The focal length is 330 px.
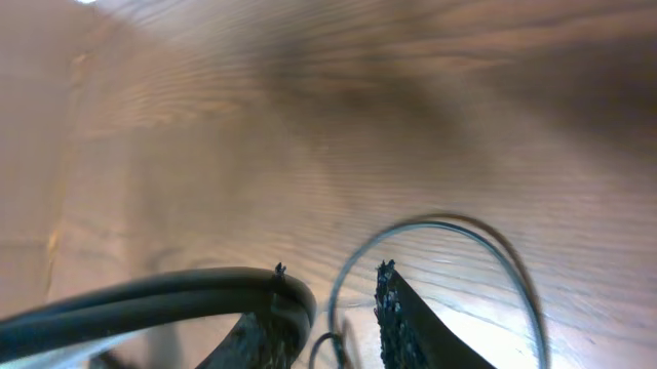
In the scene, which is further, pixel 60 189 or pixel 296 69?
pixel 60 189

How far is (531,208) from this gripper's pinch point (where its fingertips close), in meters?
0.17

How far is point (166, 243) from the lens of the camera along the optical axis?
472 millimetres

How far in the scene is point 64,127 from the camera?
0.80m

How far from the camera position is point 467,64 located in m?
0.24

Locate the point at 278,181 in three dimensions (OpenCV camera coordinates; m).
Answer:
(-0.048, -0.001, 0.346)

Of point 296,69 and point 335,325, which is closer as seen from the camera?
point 335,325

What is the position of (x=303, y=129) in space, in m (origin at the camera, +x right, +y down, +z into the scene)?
(-0.022, -0.053, 0.331)

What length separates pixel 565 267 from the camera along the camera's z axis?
0.631 feet

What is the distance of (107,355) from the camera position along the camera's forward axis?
0.55m

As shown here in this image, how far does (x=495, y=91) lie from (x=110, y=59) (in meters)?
0.76

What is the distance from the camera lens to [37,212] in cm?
76.6

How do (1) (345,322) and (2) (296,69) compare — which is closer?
(1) (345,322)

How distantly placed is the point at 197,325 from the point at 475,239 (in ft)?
1.14

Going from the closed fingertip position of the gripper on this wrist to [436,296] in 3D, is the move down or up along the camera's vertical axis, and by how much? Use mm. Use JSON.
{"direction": "down", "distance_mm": 46}

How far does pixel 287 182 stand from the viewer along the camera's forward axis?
33.7 cm

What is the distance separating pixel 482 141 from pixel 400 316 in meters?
0.19

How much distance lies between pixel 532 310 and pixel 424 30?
0.21 meters

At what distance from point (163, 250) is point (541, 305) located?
45.7cm

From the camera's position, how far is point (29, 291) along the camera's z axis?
76.5cm

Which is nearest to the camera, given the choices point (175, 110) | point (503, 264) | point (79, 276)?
point (503, 264)

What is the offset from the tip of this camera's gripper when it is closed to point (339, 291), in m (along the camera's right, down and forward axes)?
(0.012, 0.059, 0.192)

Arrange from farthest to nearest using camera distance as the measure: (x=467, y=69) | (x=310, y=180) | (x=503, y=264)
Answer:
(x=310, y=180), (x=467, y=69), (x=503, y=264)

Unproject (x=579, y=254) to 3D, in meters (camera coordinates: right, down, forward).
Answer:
(0.145, 0.041, 0.189)

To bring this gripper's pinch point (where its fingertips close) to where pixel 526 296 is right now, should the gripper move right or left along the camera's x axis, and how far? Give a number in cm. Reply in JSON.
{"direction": "right", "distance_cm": 12.3}

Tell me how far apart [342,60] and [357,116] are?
0.192 ft

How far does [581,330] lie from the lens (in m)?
0.18
